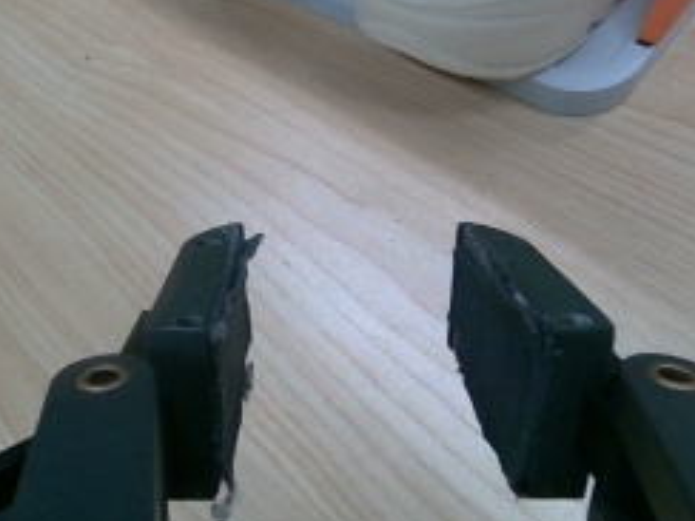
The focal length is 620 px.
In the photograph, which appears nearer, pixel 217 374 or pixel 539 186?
pixel 217 374

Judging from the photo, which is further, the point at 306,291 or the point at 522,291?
the point at 306,291

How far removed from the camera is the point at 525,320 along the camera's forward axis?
0.077 m

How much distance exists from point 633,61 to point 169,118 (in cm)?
17.9

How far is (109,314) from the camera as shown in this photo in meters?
0.219

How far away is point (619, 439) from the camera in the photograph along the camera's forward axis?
0.235ft

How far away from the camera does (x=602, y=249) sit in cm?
19.9

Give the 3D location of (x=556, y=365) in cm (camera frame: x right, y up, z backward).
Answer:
(2.4, -1.2, -7.4)

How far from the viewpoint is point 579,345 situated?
74mm

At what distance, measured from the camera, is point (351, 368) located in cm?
19.5

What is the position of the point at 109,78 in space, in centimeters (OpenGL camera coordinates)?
(-11.1, 8.5, -27.8)

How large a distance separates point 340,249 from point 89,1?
0.683ft

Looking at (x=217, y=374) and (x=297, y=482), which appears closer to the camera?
(x=217, y=374)

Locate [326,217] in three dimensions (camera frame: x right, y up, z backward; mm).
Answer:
(-8, 15, -222)

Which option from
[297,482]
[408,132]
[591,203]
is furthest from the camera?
[408,132]

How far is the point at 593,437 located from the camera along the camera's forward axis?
7.7 centimetres

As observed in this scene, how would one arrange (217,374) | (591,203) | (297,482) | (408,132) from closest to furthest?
(217,374) → (297,482) → (591,203) → (408,132)

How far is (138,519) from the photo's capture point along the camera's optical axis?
51mm

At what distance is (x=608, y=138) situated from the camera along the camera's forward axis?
217mm

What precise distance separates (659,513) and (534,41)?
17.4 cm

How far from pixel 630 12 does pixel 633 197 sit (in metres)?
0.071

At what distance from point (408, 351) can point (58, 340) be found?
0.125 m

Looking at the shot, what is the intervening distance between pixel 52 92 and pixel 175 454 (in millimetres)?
259
